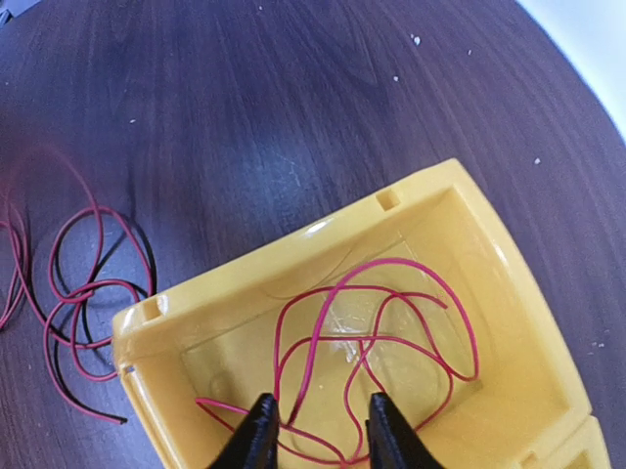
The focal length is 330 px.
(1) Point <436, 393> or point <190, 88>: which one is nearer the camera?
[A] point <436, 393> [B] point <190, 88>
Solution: A
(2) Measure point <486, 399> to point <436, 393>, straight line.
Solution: 0.028 m
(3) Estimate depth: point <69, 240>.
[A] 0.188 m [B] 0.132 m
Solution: A
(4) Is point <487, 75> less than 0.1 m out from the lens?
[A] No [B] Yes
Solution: A
